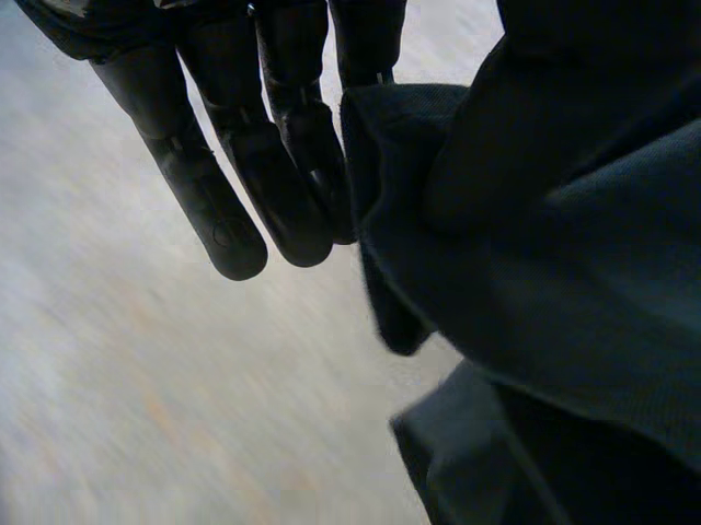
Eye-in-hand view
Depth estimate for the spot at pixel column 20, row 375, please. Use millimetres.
608 millimetres
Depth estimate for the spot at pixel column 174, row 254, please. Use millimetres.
665 millimetres
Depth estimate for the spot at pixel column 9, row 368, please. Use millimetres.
616 millimetres
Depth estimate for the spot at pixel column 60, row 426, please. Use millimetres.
569 millimetres
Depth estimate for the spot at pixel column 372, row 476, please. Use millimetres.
498 millimetres
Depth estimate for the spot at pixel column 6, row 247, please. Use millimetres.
713 millimetres
